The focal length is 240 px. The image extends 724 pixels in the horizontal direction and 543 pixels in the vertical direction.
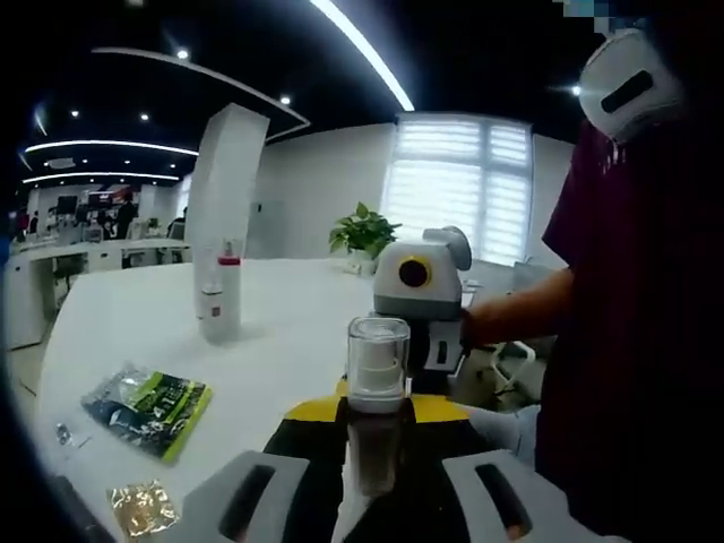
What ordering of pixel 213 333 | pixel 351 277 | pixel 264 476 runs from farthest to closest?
pixel 351 277 > pixel 213 333 > pixel 264 476

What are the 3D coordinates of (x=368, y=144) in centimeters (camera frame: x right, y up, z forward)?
(-4.6, 177.3, 260.5)

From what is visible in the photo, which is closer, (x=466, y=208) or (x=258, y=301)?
(x=258, y=301)

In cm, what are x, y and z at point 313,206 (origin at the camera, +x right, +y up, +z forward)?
(-76.1, 105.7, 296.6)

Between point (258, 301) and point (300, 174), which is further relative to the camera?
point (300, 174)

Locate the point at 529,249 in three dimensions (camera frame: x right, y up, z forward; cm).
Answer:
(158.7, 37.8, 201.4)

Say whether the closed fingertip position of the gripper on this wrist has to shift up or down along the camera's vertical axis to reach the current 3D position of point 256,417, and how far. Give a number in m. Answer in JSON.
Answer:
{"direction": "down", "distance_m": 0.078}

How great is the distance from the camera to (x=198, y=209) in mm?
2175

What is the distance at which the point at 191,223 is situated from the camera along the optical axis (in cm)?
225.3

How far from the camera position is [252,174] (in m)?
2.519

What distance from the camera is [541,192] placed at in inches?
73.70

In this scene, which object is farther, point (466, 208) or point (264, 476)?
point (466, 208)

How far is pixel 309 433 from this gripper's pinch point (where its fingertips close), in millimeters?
53

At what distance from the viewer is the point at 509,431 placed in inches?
10.26

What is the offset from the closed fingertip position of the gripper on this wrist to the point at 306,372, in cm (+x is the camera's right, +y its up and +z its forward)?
(-8.4, -6.2, 16.8)

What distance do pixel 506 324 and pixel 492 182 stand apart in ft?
7.925

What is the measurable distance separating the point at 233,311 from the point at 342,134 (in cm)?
318.5

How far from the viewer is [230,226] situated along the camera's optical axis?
2461 mm

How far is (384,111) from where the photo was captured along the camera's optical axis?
8.036 ft

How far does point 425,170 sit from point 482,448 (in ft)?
8.942

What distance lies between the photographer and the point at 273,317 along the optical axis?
46.5 centimetres

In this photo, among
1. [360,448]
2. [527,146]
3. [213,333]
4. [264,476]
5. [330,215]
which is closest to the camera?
[264,476]

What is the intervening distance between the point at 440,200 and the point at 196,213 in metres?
2.824

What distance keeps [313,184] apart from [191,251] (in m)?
1.811

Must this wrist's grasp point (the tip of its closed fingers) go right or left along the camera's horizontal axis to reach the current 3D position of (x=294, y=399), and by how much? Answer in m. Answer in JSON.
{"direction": "left", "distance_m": 0.082}

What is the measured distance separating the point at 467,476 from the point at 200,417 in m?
0.235

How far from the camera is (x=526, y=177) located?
1.942 meters
